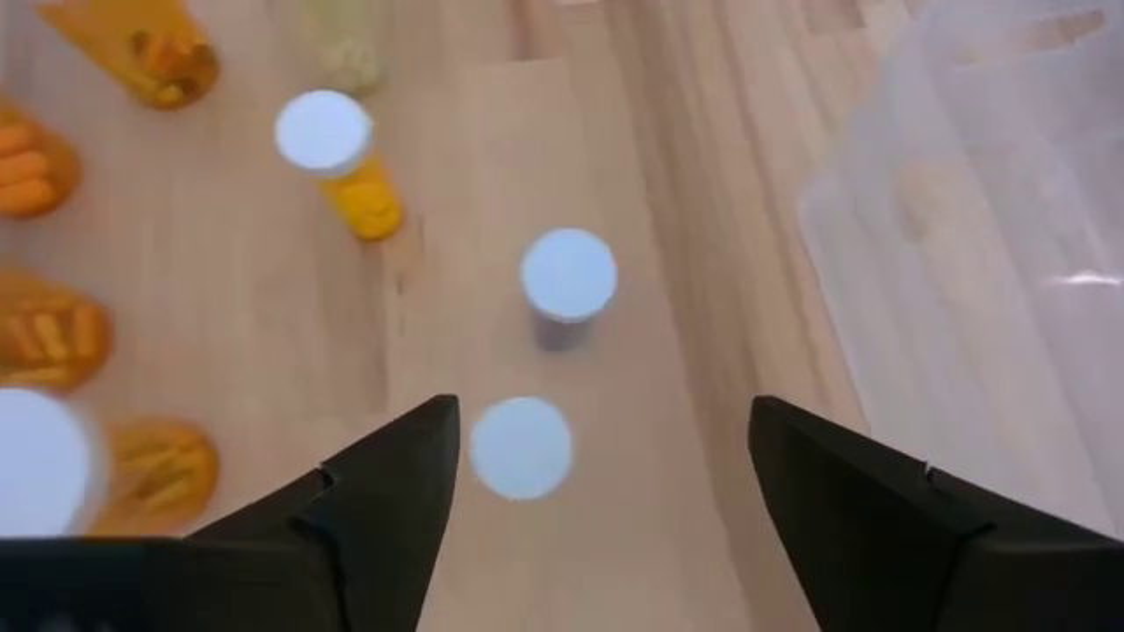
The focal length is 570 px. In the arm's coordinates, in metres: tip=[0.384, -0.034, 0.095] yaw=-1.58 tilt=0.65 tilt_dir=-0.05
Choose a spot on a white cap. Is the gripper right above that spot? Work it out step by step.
White cap: at (325, 125)
Spot straight below the gripper: (579, 452)
Gap right in the picture ≈ -0.079 m
Gap up in the picture ≈ 0.089 m
Picture right, in the arm's axes = (cos(yaw), sin(yaw)) = (cos(-1.58), sin(-1.58)) = (-0.009, -1.000)
Picture up, in the arm's axes = (-sin(yaw), cos(yaw)) = (1.000, -0.009)
Move = gap right · picture right + gap up · picture up = -0.079 · (-0.009, -1.000) + 0.089 · (1.000, -0.009) = (0.090, 0.078) m
Target = tip + move = (0.384, -0.034) + (0.090, 0.078) = (0.474, 0.044) m
Distance to move = √(0.090² + 0.078²) = 0.119 m
Lined up (within 0.02 m)? 0.119 ≥ 0.02, so no
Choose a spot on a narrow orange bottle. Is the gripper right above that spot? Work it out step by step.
Narrow orange bottle: at (137, 35)
Spot straight below the gripper: (579, 452)
Gap right in the picture ≈ -0.162 m
Gap up in the picture ≈ 0.145 m
Picture right, in the arm's axes = (cos(yaw), sin(yaw)) = (cos(-1.58), sin(-1.58)) = (-0.009, -1.000)
Picture up, in the arm's axes = (-sin(yaw), cos(yaw)) = (1.000, -0.009)
Move = gap right · picture right + gap up · picture up = -0.162 · (-0.009, -1.000) + 0.145 · (1.000, -0.009) = (0.146, 0.161) m
Target = tip + move = (0.384, -0.034) + (0.146, 0.161) = (0.530, 0.127) m
Distance to move = √(0.146² + 0.161²) = 0.217 m
Lined up (within 0.02 m)? 0.217 ≥ 0.02, so no
